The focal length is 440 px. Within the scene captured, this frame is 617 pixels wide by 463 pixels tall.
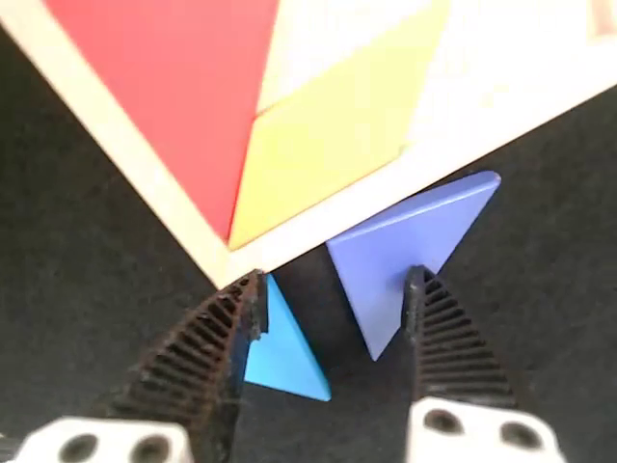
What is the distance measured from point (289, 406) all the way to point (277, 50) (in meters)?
0.12

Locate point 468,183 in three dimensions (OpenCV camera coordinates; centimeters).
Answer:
(4.3, -1.1, 11.5)

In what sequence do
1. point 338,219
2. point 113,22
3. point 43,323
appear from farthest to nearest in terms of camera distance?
point 43,323 → point 338,219 → point 113,22

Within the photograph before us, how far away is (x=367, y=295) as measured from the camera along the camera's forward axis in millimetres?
129

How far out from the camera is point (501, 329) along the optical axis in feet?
0.45

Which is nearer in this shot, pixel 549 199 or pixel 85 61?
pixel 85 61

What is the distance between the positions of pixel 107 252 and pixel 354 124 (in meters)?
0.08

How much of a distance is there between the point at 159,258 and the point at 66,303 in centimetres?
3.4

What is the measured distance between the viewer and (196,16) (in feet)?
0.31

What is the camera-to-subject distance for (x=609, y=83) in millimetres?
102

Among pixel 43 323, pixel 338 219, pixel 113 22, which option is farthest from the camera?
pixel 43 323

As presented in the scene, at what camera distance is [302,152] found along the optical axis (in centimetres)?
10.8

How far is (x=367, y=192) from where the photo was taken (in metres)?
0.11

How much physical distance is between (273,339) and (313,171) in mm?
56

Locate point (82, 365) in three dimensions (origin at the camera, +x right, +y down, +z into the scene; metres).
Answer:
(-0.072, 0.046, 0.143)

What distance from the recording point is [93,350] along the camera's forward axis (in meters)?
0.14

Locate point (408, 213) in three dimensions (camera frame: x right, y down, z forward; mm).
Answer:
(28, -3, 118)

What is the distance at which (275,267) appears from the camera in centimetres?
12.4

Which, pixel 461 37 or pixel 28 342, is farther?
pixel 28 342

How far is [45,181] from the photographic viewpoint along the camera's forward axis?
11.5 cm

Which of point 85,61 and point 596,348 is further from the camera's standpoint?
point 596,348

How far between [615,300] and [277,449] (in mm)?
123
